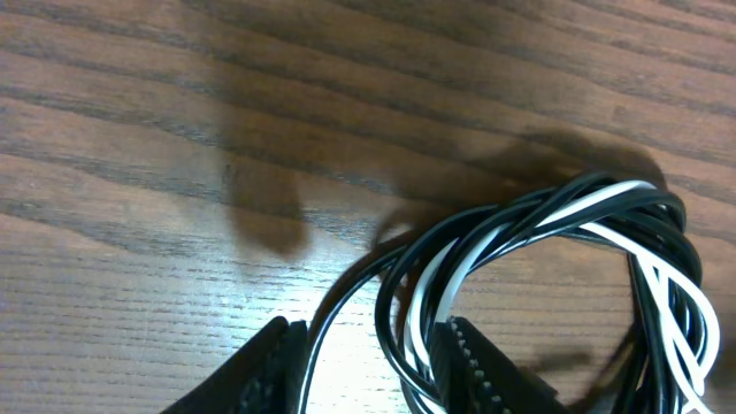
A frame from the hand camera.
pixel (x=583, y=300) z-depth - 13 cm
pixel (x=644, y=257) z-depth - 12 cm
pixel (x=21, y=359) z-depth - 11 cm
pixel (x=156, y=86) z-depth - 10 cm
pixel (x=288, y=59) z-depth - 10 cm
